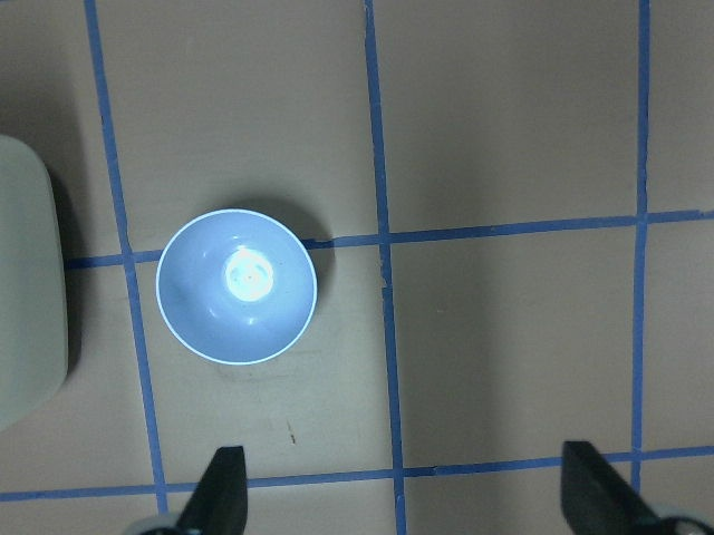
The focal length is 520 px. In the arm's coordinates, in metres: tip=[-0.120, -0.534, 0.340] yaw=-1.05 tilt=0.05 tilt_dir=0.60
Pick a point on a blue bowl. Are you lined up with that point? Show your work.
Blue bowl: at (237, 283)
Where the gripper would land: (377, 306)
Error right in the picture ≈ -0.135 m
Error up in the picture ≈ 0.026 m
Picture right, in the arm's axes = (cos(yaw), sin(yaw)) = (cos(-1.05), sin(-1.05)) = (0.498, -0.867)
Picture up, in the arm's axes = (-sin(yaw), cos(yaw)) = (0.867, 0.498)
Move = error right × picture right + error up × picture up = -0.135 × (0.498, -0.867) + 0.026 × (0.867, 0.498) = (-0.045, 0.130) m
Target = tip + move = (-0.120, -0.534) + (-0.045, 0.130) = (-0.165, -0.404) m
Length of the move = √((-0.045)² + 0.130²) = 0.138 m
Lined up (within 0.02 m)? 0.138 ≥ 0.02, so no
